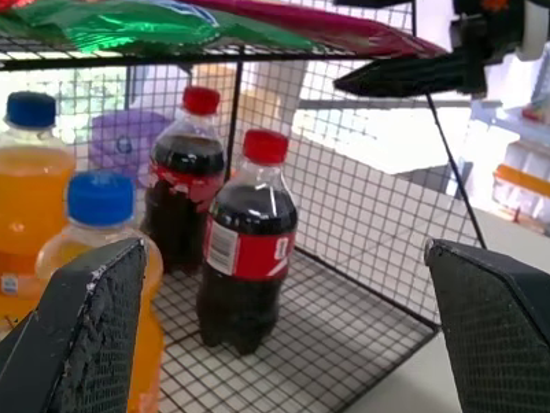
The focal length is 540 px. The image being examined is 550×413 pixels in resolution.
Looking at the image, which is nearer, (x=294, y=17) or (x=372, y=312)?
(x=294, y=17)

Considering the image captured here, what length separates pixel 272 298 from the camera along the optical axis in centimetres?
35.8

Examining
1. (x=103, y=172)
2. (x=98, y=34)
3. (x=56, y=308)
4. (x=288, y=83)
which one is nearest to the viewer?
(x=56, y=308)

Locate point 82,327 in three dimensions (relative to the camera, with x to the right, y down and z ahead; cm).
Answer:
(-2.5, 1.5, 6.7)

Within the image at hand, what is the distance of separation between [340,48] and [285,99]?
52.5 cm

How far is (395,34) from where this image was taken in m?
0.278

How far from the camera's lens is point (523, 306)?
7.5 centimetres

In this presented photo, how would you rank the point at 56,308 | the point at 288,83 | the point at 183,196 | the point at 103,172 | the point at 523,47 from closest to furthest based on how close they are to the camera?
the point at 56,308
the point at 103,172
the point at 523,47
the point at 183,196
the point at 288,83

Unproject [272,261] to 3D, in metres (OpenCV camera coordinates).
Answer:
(-0.002, 0.035, 0.341)

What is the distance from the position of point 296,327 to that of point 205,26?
0.259 meters

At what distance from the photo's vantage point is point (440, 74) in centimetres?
31.7

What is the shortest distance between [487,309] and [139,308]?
0.058 meters

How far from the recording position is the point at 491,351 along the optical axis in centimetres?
8.1

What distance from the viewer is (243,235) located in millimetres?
333

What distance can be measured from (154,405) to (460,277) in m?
0.216

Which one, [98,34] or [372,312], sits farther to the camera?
[372,312]

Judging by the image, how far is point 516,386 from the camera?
7.4cm

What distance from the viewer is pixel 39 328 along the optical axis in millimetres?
66

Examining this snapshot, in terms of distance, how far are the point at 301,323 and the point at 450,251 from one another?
12.88 inches

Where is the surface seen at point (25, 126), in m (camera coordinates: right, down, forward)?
(-0.146, -0.047, 0.307)

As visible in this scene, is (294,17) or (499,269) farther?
(294,17)

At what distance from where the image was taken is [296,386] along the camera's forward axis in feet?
1.158

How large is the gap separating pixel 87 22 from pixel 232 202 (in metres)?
0.174
